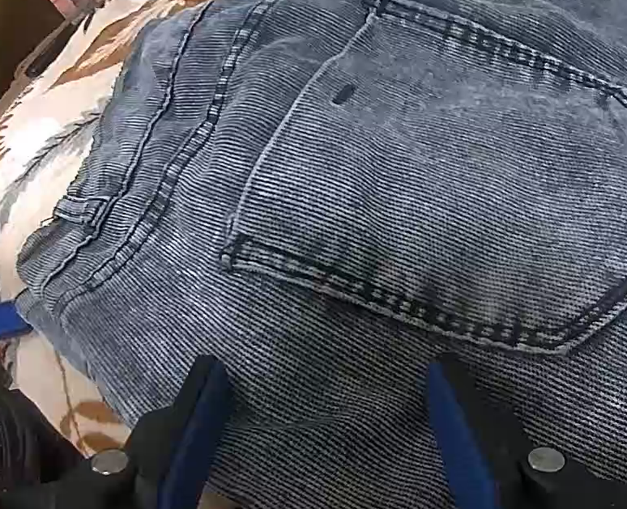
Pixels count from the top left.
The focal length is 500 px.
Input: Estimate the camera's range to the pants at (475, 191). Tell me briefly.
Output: The pants at (475, 191) has a depth from the camera of 0.125 meters.
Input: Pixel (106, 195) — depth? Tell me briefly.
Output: Pixel (106, 195) is at a depth of 0.192 meters.
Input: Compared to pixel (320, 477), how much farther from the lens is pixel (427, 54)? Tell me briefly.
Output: In this image, pixel (427, 54) is behind pixel (320, 477) by roughly 0.039 meters.
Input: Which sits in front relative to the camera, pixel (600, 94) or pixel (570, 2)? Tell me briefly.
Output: In the comparison between pixel (600, 94) and pixel (570, 2), the closer to the camera is pixel (600, 94).
